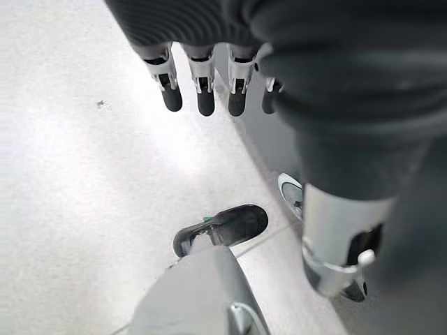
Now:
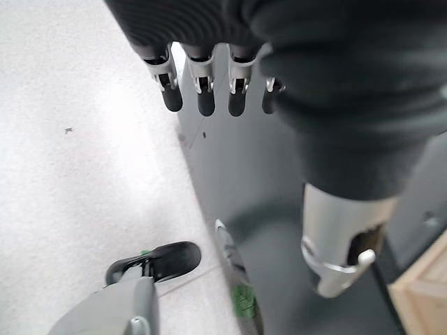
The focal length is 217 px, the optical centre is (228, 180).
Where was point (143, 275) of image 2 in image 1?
[214, 244]
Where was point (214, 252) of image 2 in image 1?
[281, 211]
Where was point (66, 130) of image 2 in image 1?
[98, 104]
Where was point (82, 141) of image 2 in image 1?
[117, 112]
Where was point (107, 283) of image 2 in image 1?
[178, 253]
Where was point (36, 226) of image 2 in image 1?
[97, 207]
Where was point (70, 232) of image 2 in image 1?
[130, 208]
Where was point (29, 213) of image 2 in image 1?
[87, 196]
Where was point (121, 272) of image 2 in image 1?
[189, 241]
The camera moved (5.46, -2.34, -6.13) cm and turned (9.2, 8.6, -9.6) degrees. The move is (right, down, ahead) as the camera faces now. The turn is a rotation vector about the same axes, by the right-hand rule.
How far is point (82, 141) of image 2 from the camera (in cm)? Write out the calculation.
In image 1: (117, 112)
Lens distortion: small
Without the rotation = (117, 112) rotated by (-9.2, -8.6, 9.6) degrees = (90, 124)
Parallax in y = 124 - 141 = -17 px
Pixels from centre = 124 - 180 = -56 px
Depth = (focal length * move down - pixels from centre * move ahead) / parallax = (217 * (-2.34) - (-56) * (-6.13)) / (-17) = (-507.78 - 343.28) / (-17) = -851.06 / (-17) = 50.1 cm
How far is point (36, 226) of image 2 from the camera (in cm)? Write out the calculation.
In image 1: (97, 207)
Lens distortion: small
Without the rotation = (97, 207) rotated by (-9.2, -8.6, 9.6) degrees = (37, 220)
Parallax in y = 220 - 226 = -6 px, too small to triangulate
Depth by eye: about 43.2 cm
